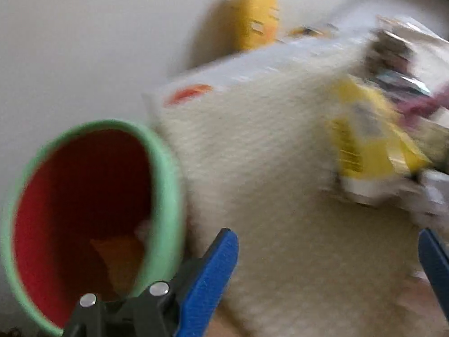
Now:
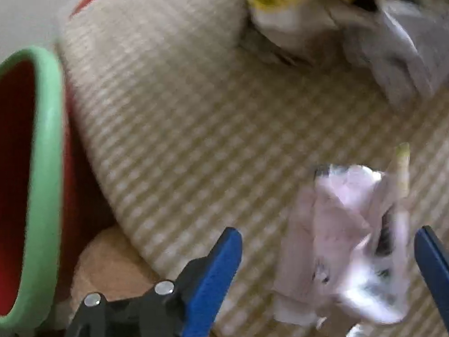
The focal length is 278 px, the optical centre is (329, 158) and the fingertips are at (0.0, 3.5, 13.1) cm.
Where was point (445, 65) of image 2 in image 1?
out of view
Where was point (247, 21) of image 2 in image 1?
[334, 177]
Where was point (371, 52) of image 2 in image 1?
[413, 207]
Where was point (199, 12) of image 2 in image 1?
[289, 143]
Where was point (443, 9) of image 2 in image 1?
out of view
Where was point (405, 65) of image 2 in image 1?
[432, 216]
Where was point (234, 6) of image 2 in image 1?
[317, 145]
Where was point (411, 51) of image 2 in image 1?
[438, 209]
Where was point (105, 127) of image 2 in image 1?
[217, 223]
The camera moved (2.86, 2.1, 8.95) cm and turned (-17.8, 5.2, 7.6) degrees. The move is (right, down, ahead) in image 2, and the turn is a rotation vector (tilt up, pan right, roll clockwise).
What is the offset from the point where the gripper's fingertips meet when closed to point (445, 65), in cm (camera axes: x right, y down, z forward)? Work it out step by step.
Same point in image 1: out of view, so can't triangulate
Depth ≈ 14.9 cm
Right of the camera ≈ 6.9 cm
Down from the camera ≈ -5.6 cm
Offset = (right, down, depth) − fingertips = (6.9, -5.6, 14.9) − (0.0, 3.5, 13.1) = (6.9, -9.1, 1.8) cm
Between the fingers? no
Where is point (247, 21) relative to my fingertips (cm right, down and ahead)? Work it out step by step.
Same point in image 1: (334, 177)
Lens distortion: too large to triangulate
Depth ≈ 18.6 cm
Right of the camera ≈ -6.3 cm
Down from the camera ≈ -10.4 cm
Offset = (right, down, depth) − fingertips = (-6.3, -10.4, 18.6) − (0.0, 3.5, 13.1) = (-6.3, -13.9, 5.5) cm
Between the fingers? no
